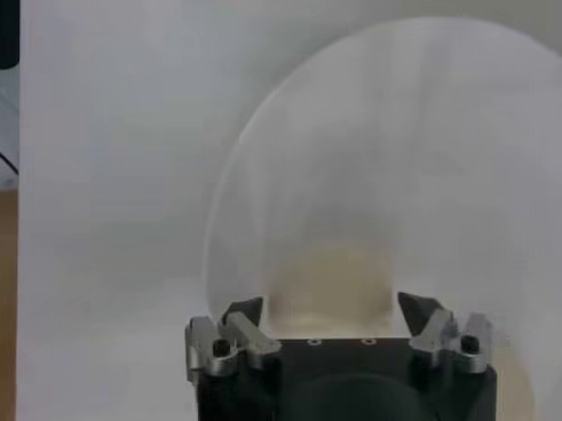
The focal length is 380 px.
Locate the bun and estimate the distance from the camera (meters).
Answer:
[330, 280], 0.244 meters

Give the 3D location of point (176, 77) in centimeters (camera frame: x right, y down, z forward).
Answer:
(-6.4, -8.3, 24.2)

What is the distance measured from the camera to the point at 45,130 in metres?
0.236

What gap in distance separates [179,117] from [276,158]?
0.065 m

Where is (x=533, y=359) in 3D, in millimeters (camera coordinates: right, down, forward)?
(185, 109, 256)

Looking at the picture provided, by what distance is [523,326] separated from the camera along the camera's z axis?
0.255m

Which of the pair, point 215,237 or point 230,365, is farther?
point 215,237

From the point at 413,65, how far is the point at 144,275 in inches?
8.49

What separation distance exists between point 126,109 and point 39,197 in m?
0.073

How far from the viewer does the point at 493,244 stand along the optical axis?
253mm

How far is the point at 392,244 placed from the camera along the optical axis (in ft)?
0.813

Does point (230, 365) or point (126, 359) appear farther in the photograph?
point (126, 359)

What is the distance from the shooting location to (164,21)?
9.51 inches

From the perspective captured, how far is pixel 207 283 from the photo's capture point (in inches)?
9.39

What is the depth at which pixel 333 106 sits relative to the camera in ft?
0.782

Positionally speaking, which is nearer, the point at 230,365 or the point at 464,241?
the point at 230,365

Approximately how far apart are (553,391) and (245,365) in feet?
0.822

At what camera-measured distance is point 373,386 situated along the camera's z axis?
13.1cm
